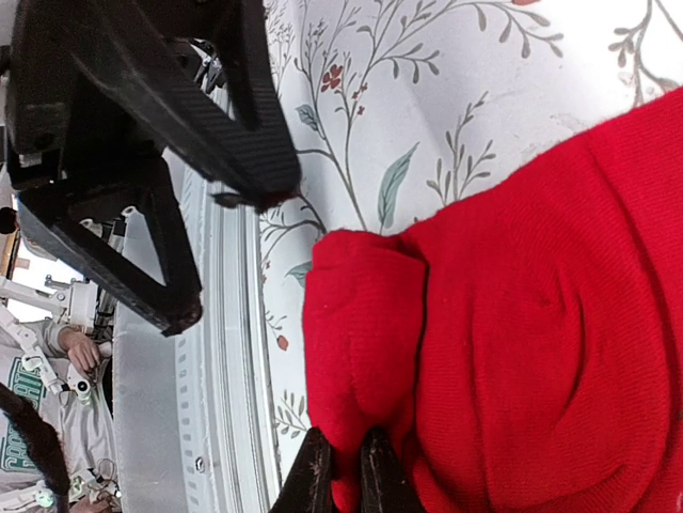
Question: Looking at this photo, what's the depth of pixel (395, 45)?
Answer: About 0.127 m.

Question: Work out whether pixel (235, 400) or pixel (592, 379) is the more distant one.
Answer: Pixel (235, 400).

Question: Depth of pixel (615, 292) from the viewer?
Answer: About 0.054 m.

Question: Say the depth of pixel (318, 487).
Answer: About 0.064 m.

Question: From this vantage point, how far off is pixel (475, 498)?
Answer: About 0.065 m.

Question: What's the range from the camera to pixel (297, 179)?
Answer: About 0.074 m.

